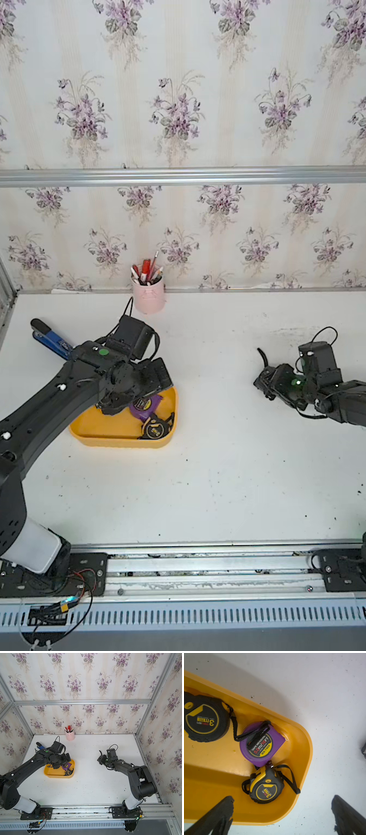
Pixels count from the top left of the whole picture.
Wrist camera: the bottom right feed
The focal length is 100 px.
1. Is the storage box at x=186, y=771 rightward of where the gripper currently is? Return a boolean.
False
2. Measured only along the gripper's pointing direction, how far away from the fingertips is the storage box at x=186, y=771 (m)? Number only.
0.072
